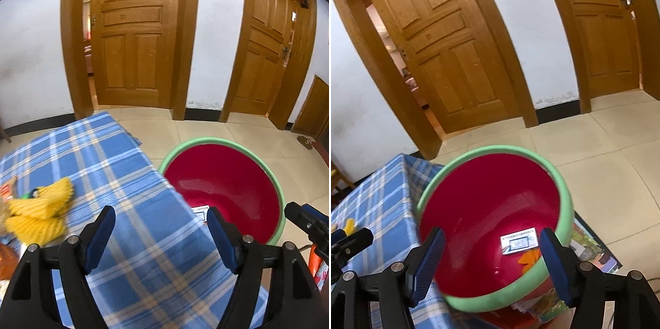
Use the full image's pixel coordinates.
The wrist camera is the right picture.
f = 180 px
Query: How far away does the spot at pixel [549, 132] sit from the point where this was shot? Report lengths in centimeters.
Result: I'd estimate 122.1 cm.
Query: Which is farther out, the spot at pixel [445, 137] or the red bin near [498, 205]?
Result: It would be the spot at pixel [445, 137].
Query: Now determine: the spot at pixel [450, 218] or the small carton near [520, 244], which is farther from the camera?
Result: The small carton near [520, 244], by depth.
Query: What's the camera's distance to the orange scrap near [529, 258]? Report lengths in centimeters.
Result: 36.9 cm.
Query: Where along the depth axis is the spot at pixel [604, 232], counting from the camera? Report lengths in centimeters.
Result: The depth is 60.3 cm.
Query: Along the viewing direction, how far away is the spot at pixel [529, 232]? Report lengths in centimeters.
Result: It's about 40.8 cm away.
Query: Tell me which of the spot at pixel [386, 145] and the spot at pixel [517, 71] is more distant from the lens.
Result: I'd go with the spot at pixel [386, 145].
Query: need distance the small carton near [520, 244] to the red bin near [498, 205]
Report lengths in centimeters.
Result: ~11.1 cm
